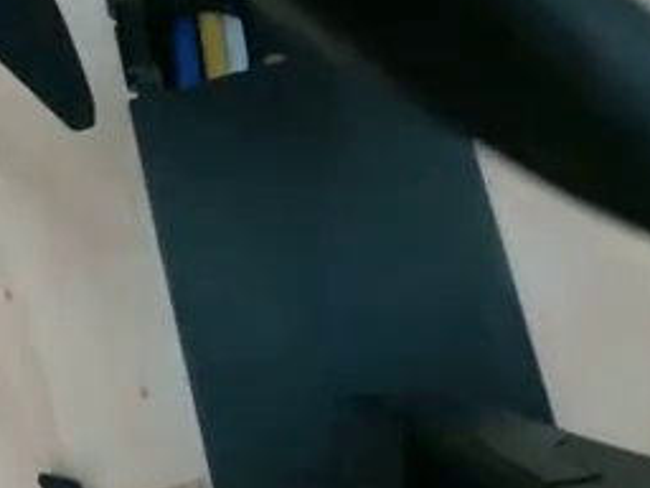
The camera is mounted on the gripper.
- How far would I have to move to get from the spot at pixel 105,273 to the spot at pixel 465,438 in a straight line (inches)? Round it.
- around 4 inches
- What's the distance to the spot at pixel 77,240 from the camera position (inches)? Round it.
- around 7 inches
- farther from camera: the spot at pixel 465,438 than the spot at pixel 262,313?
- nope
- How much distance separates the camera from the spot at pixel 270,222 (inches)? Round it.
- around 5 inches
- How far back from the lens is the spot at pixel 361,275 (inches)? Round it.
- around 5 inches
- How far is the spot at pixel 105,273 from me, looking through this camera (inches)? Round it.
- around 7 inches
